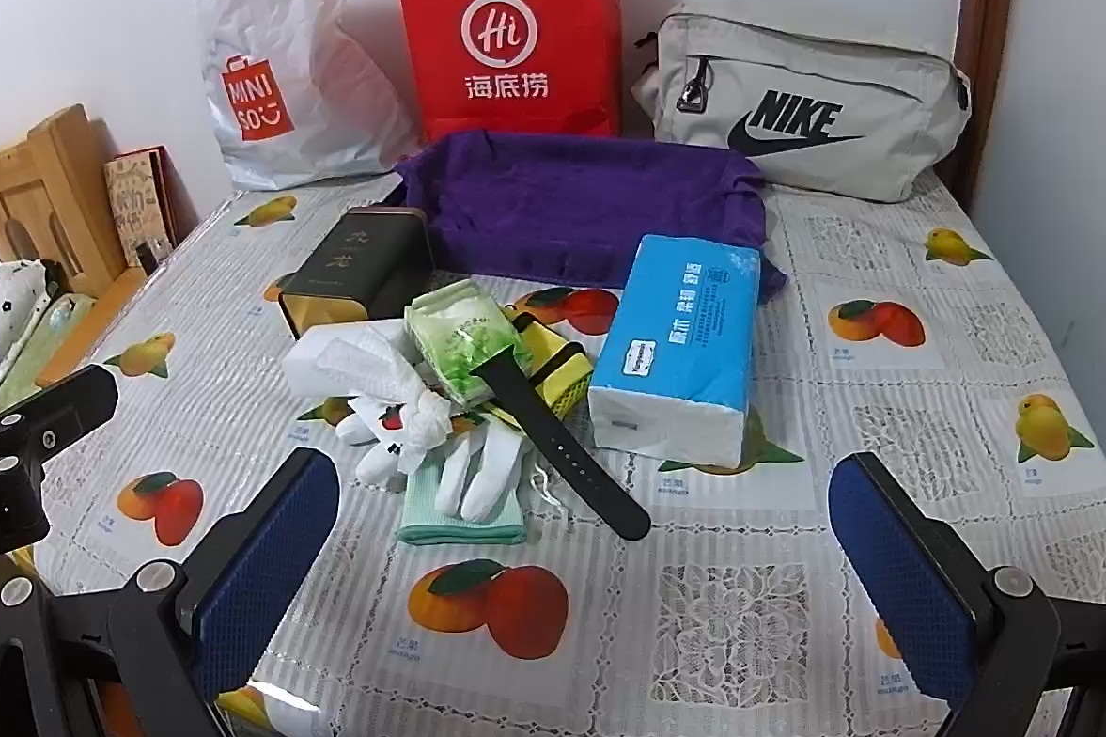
the blue tissue pack span across: 3.3 inches
